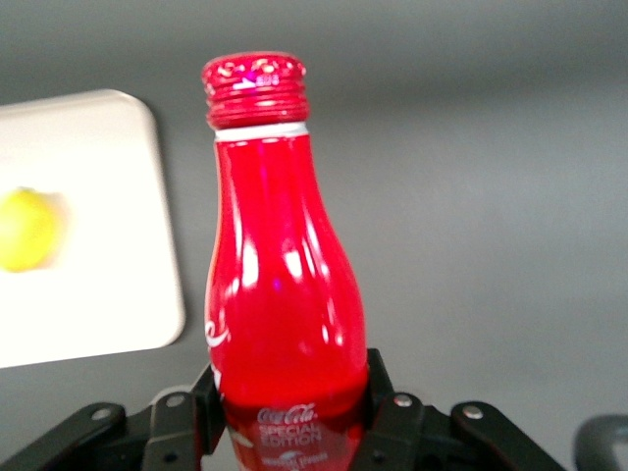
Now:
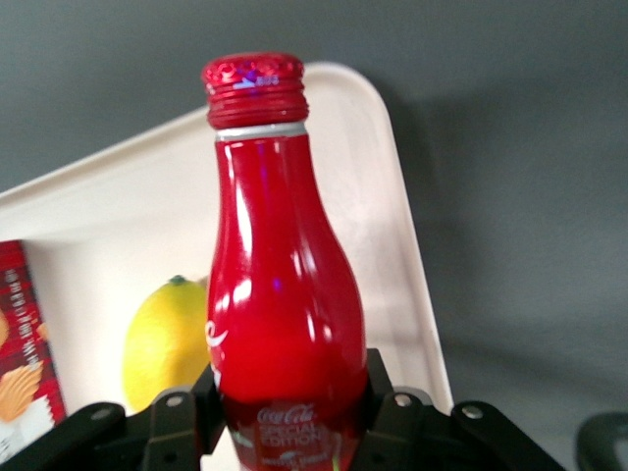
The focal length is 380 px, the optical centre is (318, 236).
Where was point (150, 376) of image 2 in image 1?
[12, 229]
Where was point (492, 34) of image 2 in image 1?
[199, 104]
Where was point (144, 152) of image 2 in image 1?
[19, 124]
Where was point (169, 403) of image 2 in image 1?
on the gripper
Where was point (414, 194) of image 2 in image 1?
[164, 165]
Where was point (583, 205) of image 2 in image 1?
hidden
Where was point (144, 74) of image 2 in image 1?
[25, 81]
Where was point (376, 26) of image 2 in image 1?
[154, 90]
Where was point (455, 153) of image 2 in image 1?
[182, 149]
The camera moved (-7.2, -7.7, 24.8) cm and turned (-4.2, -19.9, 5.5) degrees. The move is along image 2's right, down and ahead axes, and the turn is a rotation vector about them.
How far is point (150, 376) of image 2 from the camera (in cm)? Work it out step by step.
Match in image 1: (12, 229)
Lens distortion: small
With the camera's turn undone = (12, 229) rotated by (4.2, 19.9, -5.5) degrees = (187, 223)
Disparity in y = 223 - 376 = -153 px
Pixels from centre = 223 - 236 = -13 px
Depth = (focal length * move down - pixels from centre * move ahead) / disparity = (380 * (-7.7) - (-13) * 24.8) / (-153) = (-2926 - (-322.4)) / (-153) = -2603.6 / (-153) = 17.0 cm
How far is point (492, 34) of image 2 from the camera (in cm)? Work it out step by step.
Match in image 1: (199, 104)
Lens distortion: small
With the camera's turn undone = (199, 104) rotated by (4.2, 19.9, -5.5) degrees = (320, 85)
Disparity in x = 320 - 492 = -172 px
Pixels from centre = 320 - 318 = 2 px
Depth = (focal length * move right - pixels from centre * move ahead) / disparity = (380 * (-7.2) - 2 * 24.8) / (-172) = (-2736 - 49.6) / (-172) = -2785.6 / (-172) = 16.2 cm
